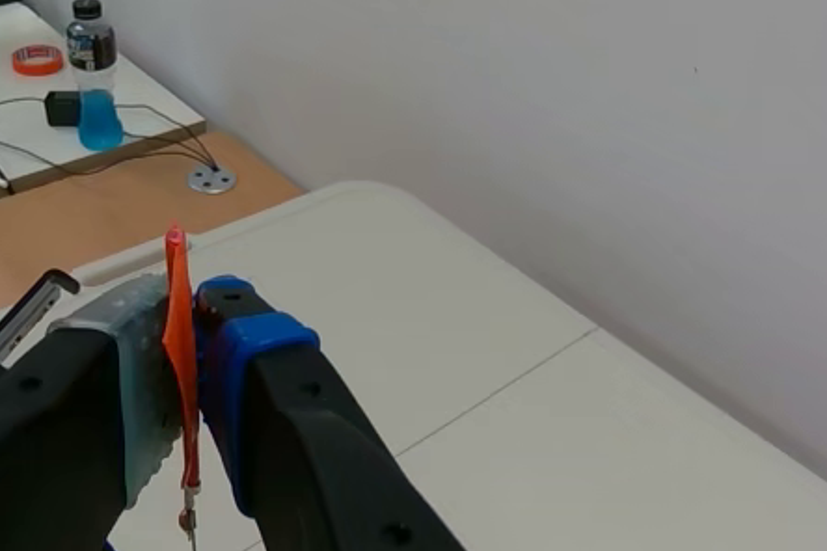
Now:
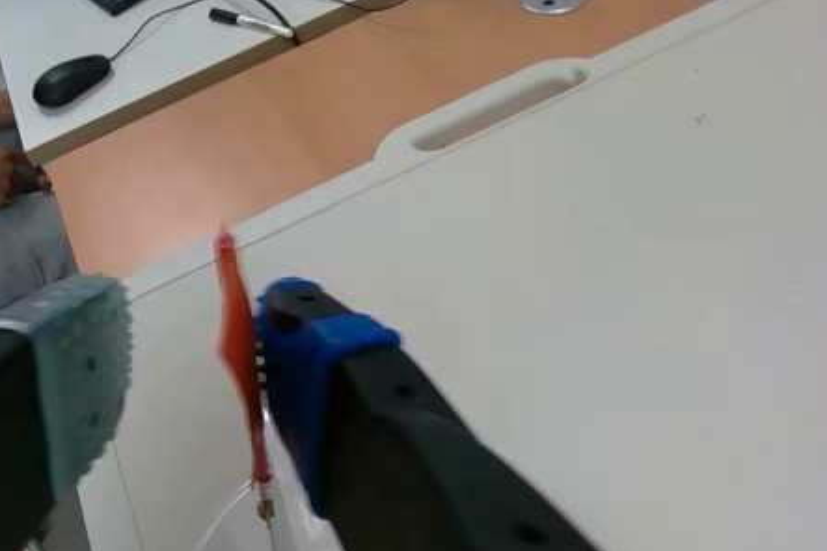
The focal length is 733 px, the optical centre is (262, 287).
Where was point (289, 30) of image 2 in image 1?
[5, 182]
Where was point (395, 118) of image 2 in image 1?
[87, 259]
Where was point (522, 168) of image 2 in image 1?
hidden
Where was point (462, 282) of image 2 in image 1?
hidden
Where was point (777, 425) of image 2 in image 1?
hidden
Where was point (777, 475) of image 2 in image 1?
hidden
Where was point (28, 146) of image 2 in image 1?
out of view
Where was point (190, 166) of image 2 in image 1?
out of view
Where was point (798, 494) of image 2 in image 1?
hidden
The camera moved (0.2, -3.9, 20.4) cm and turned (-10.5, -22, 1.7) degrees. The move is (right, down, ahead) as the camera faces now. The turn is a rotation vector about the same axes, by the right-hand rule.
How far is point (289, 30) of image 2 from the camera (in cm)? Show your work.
Match in image 1: (5, 182)
Lens distortion: small
Corrected for the turn = (5, 182) rotated by (10.5, 22, -1.7) degrees = (288, 52)
Disparity in y = 52 - 30 = 22 px
Pixels from centre = 52 - 287 = -235 px
Depth = (focal length * move down - pixels from centre * move ahead) / disparity = (733 * (-3.9) - (-235) * 20.4) / 22 = (-2858.7 - (-4794)) / 22 = 1935.3 / 22 = 88.0 cm
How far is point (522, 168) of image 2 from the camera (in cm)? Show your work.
Match in image 1: hidden, so can't triangulate
Depth: about 36.4 cm
